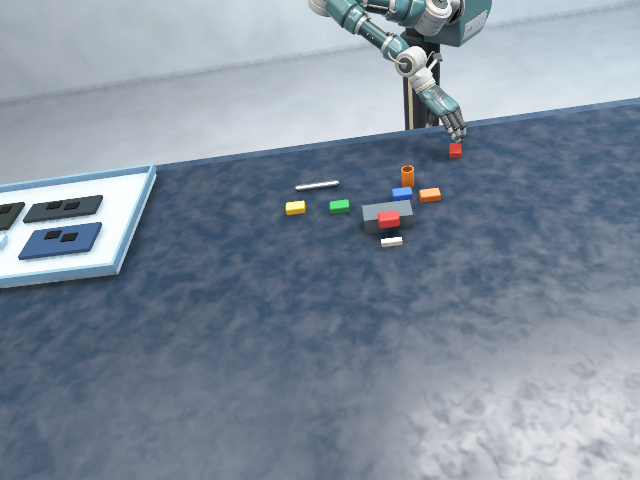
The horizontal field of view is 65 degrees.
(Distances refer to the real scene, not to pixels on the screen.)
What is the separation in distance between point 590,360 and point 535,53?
127.00 inches

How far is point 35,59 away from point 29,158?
3.673 ft

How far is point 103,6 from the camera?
152.64 inches

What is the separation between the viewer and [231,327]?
3.659 ft

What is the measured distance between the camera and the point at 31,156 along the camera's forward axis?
357.0 cm

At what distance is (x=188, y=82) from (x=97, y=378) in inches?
137.18

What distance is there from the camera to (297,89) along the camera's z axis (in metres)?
3.720

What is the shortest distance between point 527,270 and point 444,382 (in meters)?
0.343

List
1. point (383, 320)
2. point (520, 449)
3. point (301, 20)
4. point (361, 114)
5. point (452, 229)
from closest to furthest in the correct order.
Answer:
point (520, 449), point (383, 320), point (452, 229), point (361, 114), point (301, 20)

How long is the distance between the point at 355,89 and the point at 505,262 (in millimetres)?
2693

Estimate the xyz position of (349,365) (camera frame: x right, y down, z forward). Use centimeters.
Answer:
(5.8, 24.7, 99.8)

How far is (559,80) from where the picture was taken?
3.244 metres

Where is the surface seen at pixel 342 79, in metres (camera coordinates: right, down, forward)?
(0.166, -1.183, 3.730)

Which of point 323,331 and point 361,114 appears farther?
point 361,114

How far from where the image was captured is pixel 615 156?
1.353m

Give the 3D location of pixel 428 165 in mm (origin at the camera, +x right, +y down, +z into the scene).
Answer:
(311, -214, 1450)

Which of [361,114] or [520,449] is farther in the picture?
[361,114]

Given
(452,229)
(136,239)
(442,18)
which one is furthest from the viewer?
(442,18)

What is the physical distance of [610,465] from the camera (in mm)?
792

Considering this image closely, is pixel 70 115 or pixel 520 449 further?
pixel 70 115

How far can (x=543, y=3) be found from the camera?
3914mm

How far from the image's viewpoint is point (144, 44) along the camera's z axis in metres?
4.076

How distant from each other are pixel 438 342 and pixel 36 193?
1.345 metres
